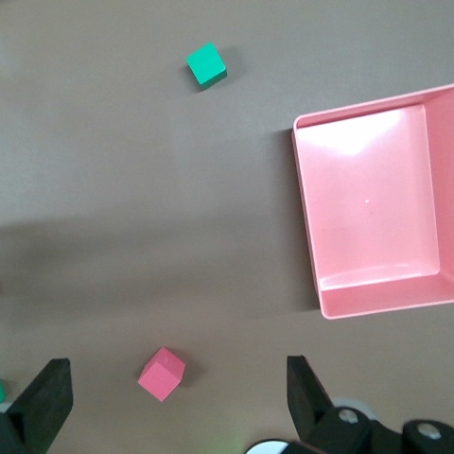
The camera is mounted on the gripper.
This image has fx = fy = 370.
If you rotated this photo by 180 degrees, would the green cube at x=206, y=65 be the lower of the two, compared with the pink cube at x=165, y=369?
yes

Which side edge, right or left, could the pink bin at x=385, y=165 reach only after the longer sideways trip?
left

